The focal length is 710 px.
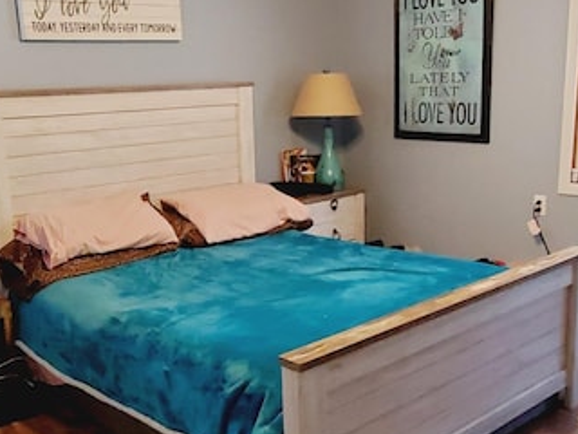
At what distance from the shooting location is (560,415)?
2830mm

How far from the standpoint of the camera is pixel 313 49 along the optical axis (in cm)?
462

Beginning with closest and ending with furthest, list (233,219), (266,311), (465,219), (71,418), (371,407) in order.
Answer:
(371,407) → (266,311) → (71,418) → (233,219) → (465,219)

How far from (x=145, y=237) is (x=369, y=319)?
133 centimetres

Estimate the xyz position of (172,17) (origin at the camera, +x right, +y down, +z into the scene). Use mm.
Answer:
(-630, -1078, 3857)

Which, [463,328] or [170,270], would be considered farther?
[170,270]

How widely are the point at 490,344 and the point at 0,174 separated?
2228mm

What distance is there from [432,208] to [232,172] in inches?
49.9

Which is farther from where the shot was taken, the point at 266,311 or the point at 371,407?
the point at 266,311

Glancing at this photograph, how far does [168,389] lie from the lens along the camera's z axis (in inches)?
87.1

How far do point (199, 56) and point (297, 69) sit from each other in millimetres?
767

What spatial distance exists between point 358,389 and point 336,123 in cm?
302

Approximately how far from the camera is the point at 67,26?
3469mm

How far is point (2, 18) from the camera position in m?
3.30

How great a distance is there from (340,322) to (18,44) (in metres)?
2.13

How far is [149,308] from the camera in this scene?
8.28ft

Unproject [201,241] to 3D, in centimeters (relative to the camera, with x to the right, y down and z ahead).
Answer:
(-42, 12, 342)

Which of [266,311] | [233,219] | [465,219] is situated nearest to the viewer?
[266,311]

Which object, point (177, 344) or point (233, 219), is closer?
point (177, 344)

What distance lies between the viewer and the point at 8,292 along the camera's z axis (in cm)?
315

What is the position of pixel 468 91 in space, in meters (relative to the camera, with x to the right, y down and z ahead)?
(1.03, -0.72, 4.07)

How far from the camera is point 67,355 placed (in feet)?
8.85

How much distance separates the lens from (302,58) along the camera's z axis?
4.57 meters
